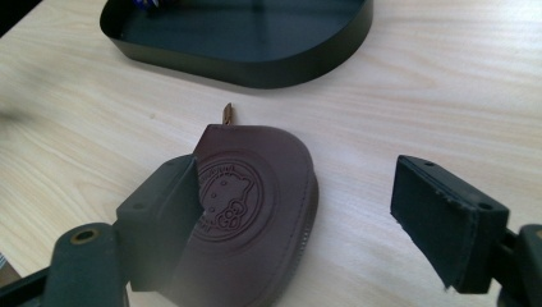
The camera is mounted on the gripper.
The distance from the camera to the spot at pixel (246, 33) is 0.260 metres.
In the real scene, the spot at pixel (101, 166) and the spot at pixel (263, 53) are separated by 0.168 metres, point to point.
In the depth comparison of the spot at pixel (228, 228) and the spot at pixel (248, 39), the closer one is the spot at pixel (228, 228).
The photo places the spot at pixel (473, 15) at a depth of 0.201 metres.
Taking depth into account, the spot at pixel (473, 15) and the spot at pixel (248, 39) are 0.177 metres apart.
